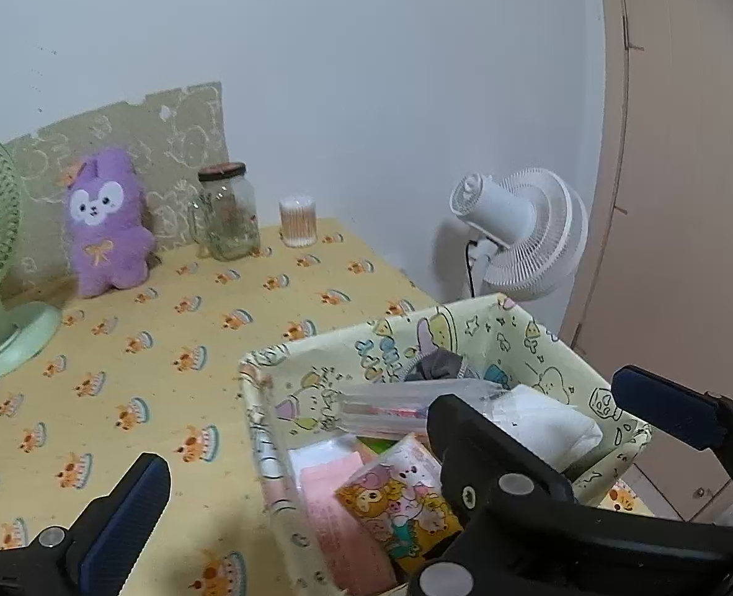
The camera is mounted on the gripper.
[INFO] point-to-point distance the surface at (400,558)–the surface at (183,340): 12.5 inches
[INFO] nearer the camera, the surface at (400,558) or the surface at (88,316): The surface at (400,558)
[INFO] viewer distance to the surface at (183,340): 14.9 inches
